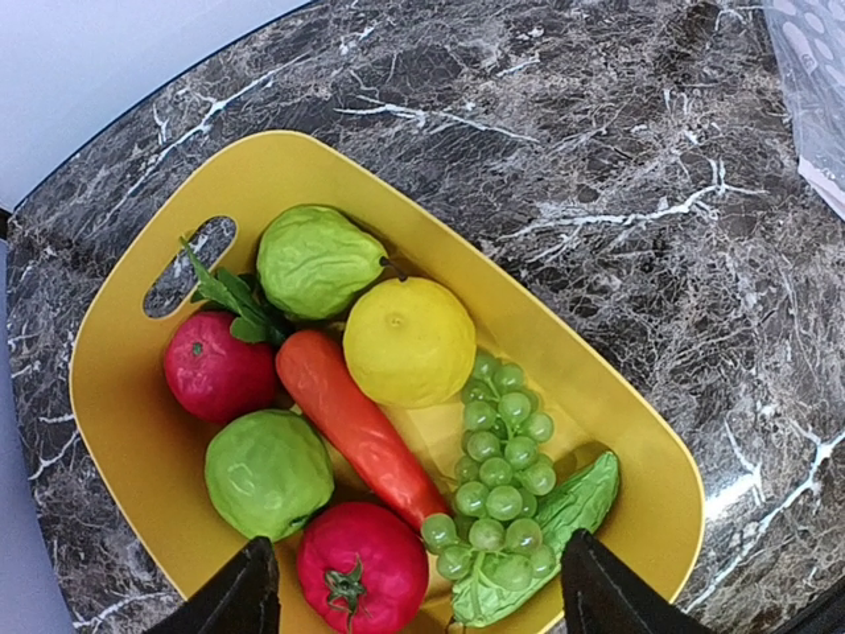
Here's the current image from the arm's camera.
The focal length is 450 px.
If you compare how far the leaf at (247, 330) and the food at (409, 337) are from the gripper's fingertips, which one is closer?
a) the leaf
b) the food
b) the food
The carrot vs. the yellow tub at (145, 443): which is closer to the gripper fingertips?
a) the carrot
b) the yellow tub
a) the carrot
